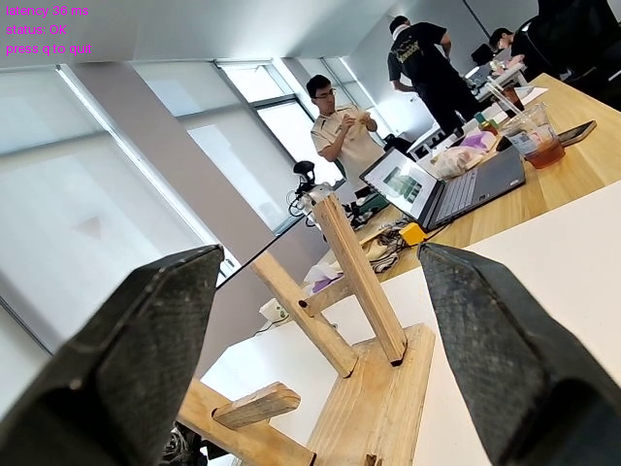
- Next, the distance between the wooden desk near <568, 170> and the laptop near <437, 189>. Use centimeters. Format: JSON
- {"value_cm": 44.0}
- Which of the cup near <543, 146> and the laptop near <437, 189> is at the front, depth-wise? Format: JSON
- {"value": "cup"}
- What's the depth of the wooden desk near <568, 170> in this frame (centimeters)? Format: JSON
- {"value_cm": 53.2}
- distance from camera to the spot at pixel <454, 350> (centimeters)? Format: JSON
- {"value_cm": 8.0}
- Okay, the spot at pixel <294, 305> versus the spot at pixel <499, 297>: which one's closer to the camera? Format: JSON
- {"value": "spot at pixel <499, 297>"}
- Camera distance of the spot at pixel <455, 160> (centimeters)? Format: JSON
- {"value_cm": 98.8}
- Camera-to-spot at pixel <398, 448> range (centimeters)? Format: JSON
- {"value_cm": 27.3}
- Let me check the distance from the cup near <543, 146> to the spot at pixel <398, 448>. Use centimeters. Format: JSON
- {"value_cm": 62.0}
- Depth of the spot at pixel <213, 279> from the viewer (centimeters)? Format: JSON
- {"value_cm": 9.2}
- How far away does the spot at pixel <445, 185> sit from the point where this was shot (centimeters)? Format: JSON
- {"value_cm": 96.7}
